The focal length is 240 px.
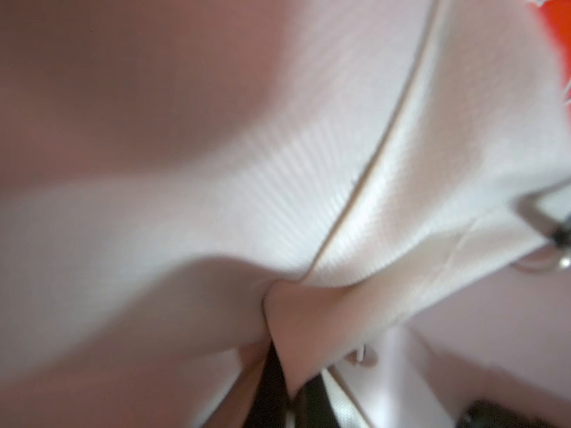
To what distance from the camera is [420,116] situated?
5.1cm

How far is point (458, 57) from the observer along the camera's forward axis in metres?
0.049

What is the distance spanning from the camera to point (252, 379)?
8.0 centimetres

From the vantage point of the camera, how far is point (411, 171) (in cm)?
5.4

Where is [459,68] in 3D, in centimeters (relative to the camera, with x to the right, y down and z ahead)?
(3.7, -2.9, 5.0)

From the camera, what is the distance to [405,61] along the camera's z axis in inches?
1.86

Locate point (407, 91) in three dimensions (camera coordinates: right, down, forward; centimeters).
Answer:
(2.6, -2.4, 4.9)

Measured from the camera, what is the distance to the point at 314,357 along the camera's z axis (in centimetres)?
8.0

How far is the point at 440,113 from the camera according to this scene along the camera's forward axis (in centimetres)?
5.1

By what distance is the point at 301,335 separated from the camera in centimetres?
8.8

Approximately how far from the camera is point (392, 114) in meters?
0.050

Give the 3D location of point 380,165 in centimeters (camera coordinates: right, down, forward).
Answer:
(2.1, -1.0, 5.2)
